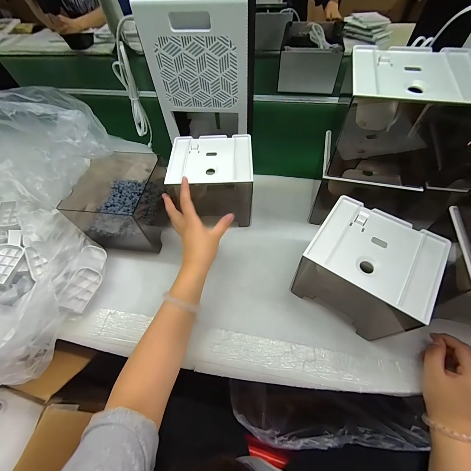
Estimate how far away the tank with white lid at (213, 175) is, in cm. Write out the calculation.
Edge pixels: (239, 134), (239, 227)
Physical size ≈ 19.8 cm
Apparent size = 227 - 134 = 93 px
Focal length ≈ 230 px
Distance from the camera = focal length · physical size / apparent size = 230 · 19.8 / 93 = 49.0 cm
